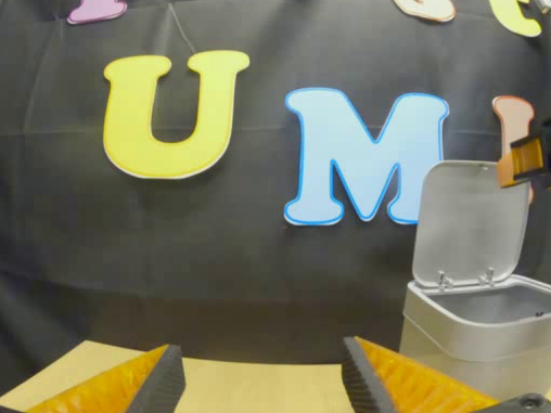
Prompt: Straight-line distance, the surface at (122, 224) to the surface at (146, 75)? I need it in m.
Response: 0.401

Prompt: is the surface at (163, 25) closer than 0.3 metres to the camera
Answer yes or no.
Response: No

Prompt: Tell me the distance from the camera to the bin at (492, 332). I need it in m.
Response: 0.285

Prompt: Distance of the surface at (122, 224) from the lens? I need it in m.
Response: 0.722

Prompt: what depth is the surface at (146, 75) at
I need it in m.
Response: 0.721

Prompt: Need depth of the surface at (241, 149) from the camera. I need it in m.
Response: 0.728

